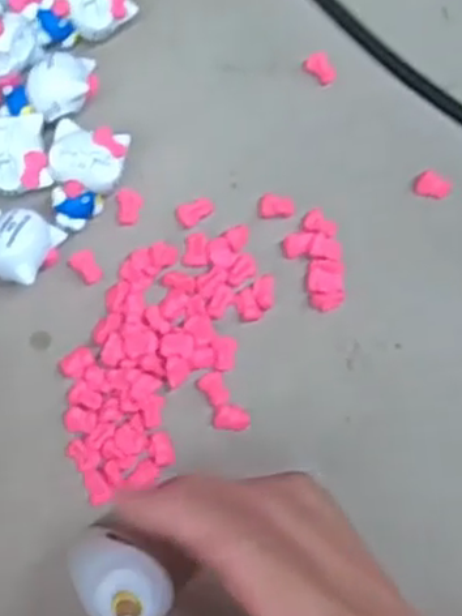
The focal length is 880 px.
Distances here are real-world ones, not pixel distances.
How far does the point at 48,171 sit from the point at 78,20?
0.06 metres

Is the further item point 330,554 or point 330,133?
point 330,133

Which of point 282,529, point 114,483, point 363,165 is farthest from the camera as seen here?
point 363,165

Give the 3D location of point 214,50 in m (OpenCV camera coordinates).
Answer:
(-0.007, -0.095, 0.335)

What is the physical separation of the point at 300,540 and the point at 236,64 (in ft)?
0.59

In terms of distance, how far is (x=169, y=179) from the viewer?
0.32 m

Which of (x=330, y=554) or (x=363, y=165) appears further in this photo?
(x=363, y=165)

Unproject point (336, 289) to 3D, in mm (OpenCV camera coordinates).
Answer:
(36, -6, 317)

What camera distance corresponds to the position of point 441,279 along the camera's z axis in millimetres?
327

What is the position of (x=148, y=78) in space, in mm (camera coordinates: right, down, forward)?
(-31, -84, 330)

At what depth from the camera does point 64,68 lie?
30.0 cm

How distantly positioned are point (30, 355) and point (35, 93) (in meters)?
0.09

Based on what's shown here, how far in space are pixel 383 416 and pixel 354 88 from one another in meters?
0.12

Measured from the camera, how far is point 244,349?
12.38 inches

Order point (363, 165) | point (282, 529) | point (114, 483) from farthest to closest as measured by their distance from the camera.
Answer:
point (363, 165)
point (114, 483)
point (282, 529)

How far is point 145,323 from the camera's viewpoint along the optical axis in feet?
1.00

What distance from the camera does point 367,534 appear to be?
12.24 inches

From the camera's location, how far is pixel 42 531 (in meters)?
0.29

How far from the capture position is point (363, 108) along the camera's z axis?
334 millimetres

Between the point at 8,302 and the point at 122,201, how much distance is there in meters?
0.05

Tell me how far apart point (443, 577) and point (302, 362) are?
0.09 metres

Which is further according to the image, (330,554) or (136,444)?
(136,444)

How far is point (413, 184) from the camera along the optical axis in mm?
330
